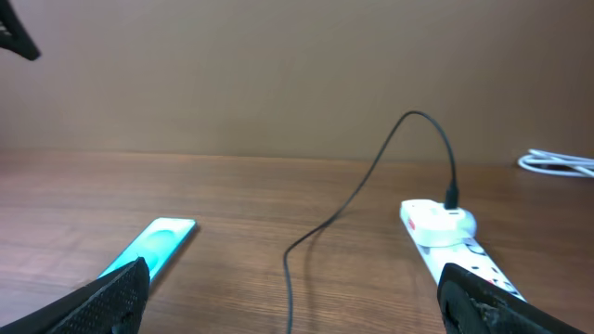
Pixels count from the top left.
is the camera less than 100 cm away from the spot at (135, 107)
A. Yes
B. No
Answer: A
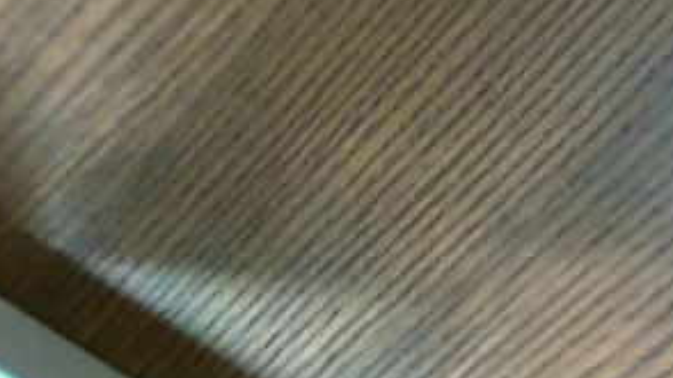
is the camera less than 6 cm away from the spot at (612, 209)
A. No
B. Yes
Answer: A
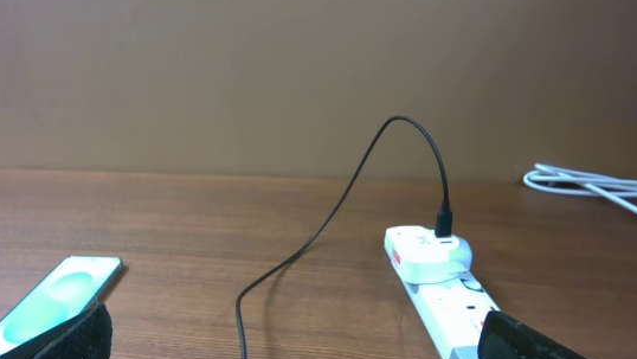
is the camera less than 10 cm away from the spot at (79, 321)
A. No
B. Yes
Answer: B
